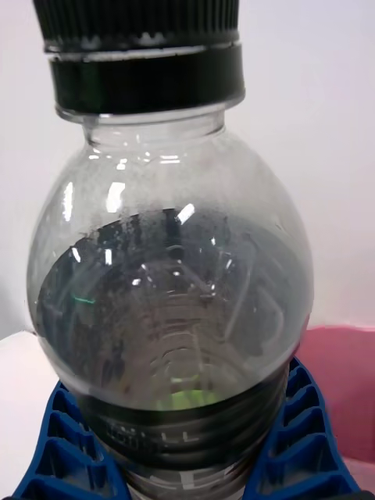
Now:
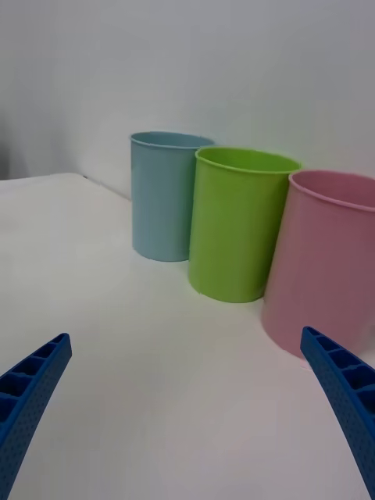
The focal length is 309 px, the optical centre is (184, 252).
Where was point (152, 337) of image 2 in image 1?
out of view
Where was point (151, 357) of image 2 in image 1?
out of view
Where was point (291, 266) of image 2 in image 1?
out of view
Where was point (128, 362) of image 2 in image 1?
out of view
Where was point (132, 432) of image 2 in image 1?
out of view
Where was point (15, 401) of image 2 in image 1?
on the gripper
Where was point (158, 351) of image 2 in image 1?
out of view
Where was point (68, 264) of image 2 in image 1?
out of view
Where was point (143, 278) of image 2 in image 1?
out of view
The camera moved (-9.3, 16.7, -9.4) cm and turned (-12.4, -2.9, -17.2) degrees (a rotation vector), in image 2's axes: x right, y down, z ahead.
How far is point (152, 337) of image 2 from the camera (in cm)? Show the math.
Match in image 1: out of view, so can't triangulate
Depth ≈ 43.1 cm
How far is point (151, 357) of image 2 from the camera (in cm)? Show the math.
Match in image 1: out of view, so can't triangulate
Depth ≈ 39.8 cm
